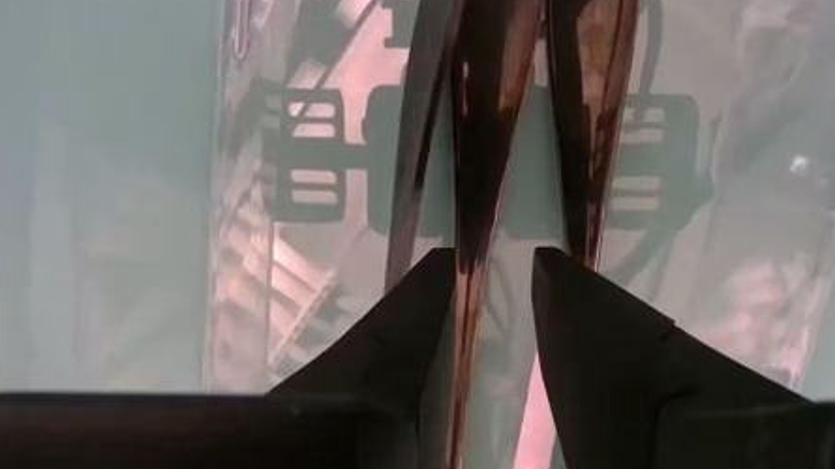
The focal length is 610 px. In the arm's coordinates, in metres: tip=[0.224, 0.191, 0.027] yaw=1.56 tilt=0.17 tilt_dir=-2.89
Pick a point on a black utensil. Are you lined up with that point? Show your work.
Black utensil: pixel (477, 104)
Spot straight below the gripper: (485, 224)
Error right in the image ≈ -0.002 m
Error up in the image ≈ 0.028 m
Image right, in the arm's axes = (cos(yaw), sin(yaw)) = (cos(1.56), sin(1.56)) = (0.011, 1.000)
Image up, in the arm's axes = (-sin(yaw), cos(yaw)) = (-1.000, 0.011)
Move = error right × image right + error up × image up = -0.002 × (0.011, 1.000) + 0.028 × (-1.000, 0.011) = (-0.028, -0.002) m
New position = tip + move = (0.224, 0.191) + (-0.028, -0.002) = (0.196, 0.189) m
Distance to move = √((-0.028)² + (-0.002)²) = 0.028 m
Lined up (within 0.02 m)? 0.028 ≥ 0.02, so no
